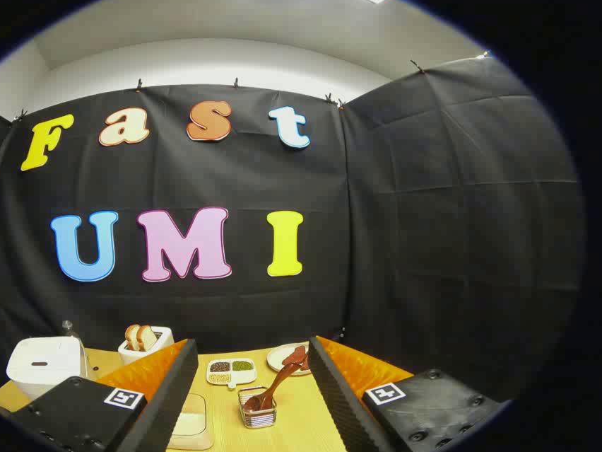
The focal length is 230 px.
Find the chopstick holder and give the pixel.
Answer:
(257, 414)

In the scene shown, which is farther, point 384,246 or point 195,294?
point 384,246

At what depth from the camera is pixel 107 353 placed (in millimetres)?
471

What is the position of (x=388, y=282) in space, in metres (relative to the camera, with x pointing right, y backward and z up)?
(0.401, -0.918, -0.269)

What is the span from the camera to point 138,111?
26.57 inches

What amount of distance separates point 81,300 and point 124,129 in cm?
83.8

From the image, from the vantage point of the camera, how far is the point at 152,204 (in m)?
0.704

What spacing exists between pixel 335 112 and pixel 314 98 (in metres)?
0.159

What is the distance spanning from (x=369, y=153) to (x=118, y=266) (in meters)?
1.260

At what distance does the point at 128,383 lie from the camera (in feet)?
0.181

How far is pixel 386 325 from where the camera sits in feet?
2.876

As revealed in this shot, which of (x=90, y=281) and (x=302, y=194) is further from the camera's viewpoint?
(x=302, y=194)

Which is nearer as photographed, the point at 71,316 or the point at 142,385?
the point at 142,385

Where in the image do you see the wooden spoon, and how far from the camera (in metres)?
(273, 384), 0.366 metres

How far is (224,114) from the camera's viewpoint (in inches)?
34.83

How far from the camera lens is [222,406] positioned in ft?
1.214

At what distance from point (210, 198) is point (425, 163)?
35.59 inches

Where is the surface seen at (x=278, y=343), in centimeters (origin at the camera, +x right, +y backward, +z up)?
(-7.4, -88.0, -59.2)

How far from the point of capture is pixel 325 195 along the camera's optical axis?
3.539 feet
